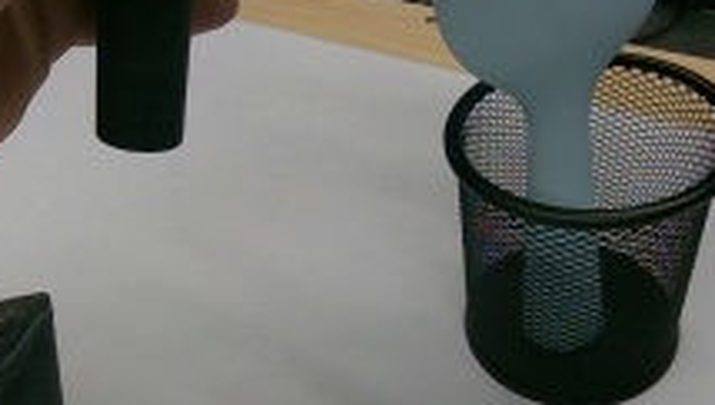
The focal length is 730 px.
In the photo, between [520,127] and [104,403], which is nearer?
[520,127]

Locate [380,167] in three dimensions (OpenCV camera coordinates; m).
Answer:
(0.012, -0.018, 0.389)

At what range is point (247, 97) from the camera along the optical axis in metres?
0.458

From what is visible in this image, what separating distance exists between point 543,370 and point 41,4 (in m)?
0.199

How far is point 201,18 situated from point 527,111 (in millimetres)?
101

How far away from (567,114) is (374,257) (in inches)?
5.44

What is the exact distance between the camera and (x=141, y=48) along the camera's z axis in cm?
18.4

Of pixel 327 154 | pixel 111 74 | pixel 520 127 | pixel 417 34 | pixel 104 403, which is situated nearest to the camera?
pixel 111 74

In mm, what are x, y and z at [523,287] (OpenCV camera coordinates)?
(54, 28, 238)

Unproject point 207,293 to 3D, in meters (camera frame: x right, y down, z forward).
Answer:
(-0.071, 0.043, 0.336)

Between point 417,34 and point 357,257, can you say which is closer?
point 357,257

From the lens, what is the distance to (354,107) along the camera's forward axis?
434mm

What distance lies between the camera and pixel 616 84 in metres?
0.264

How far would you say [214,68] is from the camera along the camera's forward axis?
49.2cm

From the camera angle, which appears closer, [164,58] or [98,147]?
[164,58]

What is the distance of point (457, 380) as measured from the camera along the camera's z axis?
0.282 m

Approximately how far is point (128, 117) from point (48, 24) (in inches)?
1.13

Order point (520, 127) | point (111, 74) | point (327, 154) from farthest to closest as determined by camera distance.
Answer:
1. point (327, 154)
2. point (520, 127)
3. point (111, 74)

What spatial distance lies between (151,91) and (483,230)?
0.112 metres

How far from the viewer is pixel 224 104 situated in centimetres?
45.8

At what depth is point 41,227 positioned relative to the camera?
1.280ft

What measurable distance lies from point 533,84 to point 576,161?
31 mm

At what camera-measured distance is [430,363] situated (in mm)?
290
